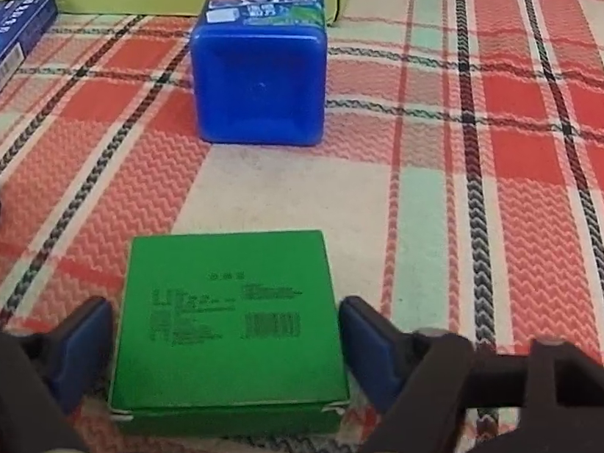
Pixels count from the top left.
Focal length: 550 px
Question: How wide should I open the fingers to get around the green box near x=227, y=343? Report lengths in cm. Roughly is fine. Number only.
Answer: 5

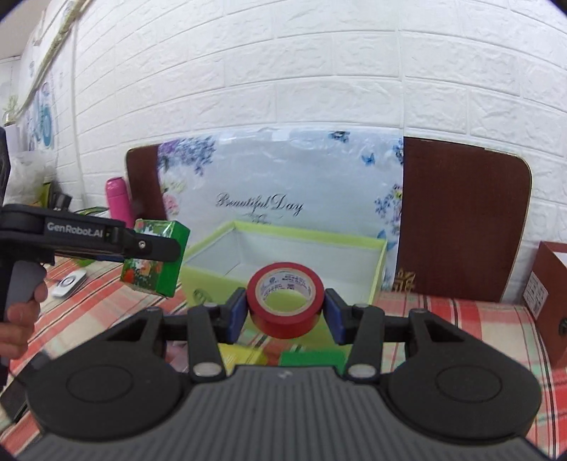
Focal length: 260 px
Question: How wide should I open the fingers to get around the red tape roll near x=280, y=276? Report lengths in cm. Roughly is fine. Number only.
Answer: 4

